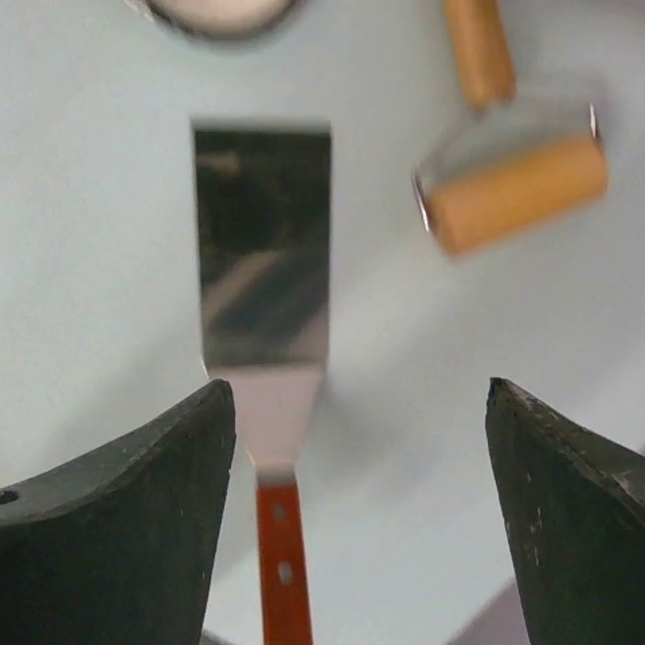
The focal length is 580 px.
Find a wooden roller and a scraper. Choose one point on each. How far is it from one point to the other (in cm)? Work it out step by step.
Wooden roller: at (489, 202), depth ≈ 29.7 cm
Scraper: at (260, 164), depth ≈ 29.8 cm
Difference across the image ≈ 12.0 cm
Depth difference = 29.8 - 29.7 = 0.1 cm
Total distance = sqrt(difference across the image^2 + depth difference^2) = sqrt(12.0^2 + 0.1^2) = 12.0 cm
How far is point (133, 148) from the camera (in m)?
0.28
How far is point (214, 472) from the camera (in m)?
0.12
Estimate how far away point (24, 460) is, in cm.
31.3
